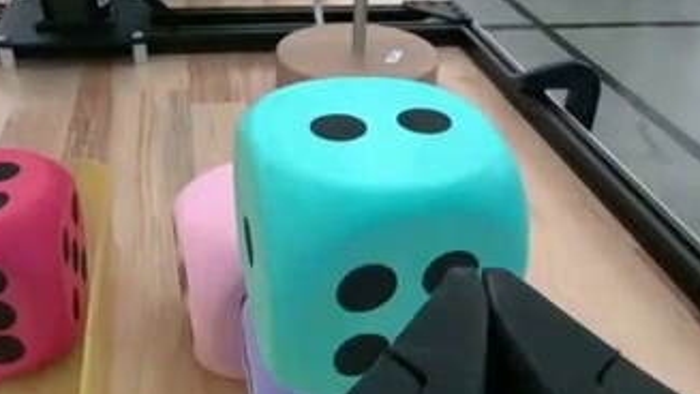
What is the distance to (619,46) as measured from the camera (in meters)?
3.03

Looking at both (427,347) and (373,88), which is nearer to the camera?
(427,347)

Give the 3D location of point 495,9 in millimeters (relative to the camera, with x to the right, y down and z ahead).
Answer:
(725, -927, 3367)

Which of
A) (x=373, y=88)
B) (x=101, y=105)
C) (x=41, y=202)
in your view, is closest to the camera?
(x=373, y=88)

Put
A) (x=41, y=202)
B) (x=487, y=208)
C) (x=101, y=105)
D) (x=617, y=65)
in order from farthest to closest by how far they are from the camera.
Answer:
1. (x=617, y=65)
2. (x=101, y=105)
3. (x=41, y=202)
4. (x=487, y=208)

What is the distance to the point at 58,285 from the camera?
31.7 centimetres

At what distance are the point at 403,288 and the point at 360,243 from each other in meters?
0.02

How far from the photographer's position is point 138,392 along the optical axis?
0.33 metres

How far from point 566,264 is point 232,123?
27.5 cm

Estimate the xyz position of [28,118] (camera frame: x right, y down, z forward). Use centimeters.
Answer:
(-23.6, -5.8, 53.8)

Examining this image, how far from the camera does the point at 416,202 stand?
0.18 metres

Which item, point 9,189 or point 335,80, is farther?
point 9,189

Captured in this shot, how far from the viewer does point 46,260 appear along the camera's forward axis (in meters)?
0.31

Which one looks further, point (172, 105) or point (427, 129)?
point (172, 105)

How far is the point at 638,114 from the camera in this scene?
2484 millimetres

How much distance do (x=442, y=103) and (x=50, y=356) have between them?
0.717 feet

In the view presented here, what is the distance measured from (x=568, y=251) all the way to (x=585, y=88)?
8.81 inches

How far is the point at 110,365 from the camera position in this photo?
33.9 centimetres

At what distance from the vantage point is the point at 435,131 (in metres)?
0.21

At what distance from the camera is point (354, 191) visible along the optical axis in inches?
7.24

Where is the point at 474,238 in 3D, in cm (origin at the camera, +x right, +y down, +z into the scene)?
(3.5, 1.2, 19.4)

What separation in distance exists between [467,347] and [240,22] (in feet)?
2.17

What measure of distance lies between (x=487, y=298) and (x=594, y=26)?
344.8cm
